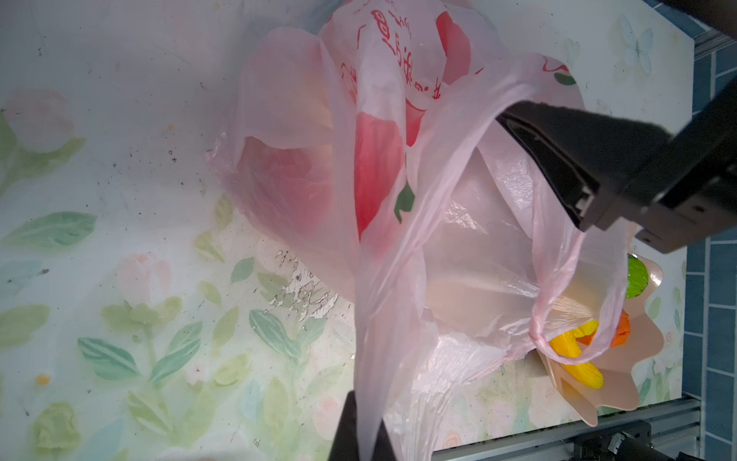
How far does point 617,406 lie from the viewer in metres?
0.355

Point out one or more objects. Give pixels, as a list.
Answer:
- red mass (287,187)

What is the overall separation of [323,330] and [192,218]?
0.161 m

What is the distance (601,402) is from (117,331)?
1.878 ft

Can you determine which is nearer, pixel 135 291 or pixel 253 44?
pixel 135 291

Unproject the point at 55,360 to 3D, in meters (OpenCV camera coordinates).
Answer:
(-0.239, 0.079, 0.202)

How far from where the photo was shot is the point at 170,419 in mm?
228

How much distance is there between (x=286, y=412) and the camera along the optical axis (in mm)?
262

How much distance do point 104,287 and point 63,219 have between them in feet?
0.189

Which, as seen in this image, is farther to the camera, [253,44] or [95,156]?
[253,44]

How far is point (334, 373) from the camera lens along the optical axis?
279 mm

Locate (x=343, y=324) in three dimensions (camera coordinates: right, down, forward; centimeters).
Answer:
(-1.7, 7.4, 28.2)

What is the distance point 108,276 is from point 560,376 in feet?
1.743

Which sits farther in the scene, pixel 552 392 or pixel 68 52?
pixel 552 392

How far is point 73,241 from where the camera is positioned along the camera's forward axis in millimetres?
206

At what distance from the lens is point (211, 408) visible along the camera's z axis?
239 mm

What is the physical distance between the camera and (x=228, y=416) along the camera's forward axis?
0.244 meters

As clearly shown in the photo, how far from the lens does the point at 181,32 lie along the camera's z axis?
23.1 centimetres
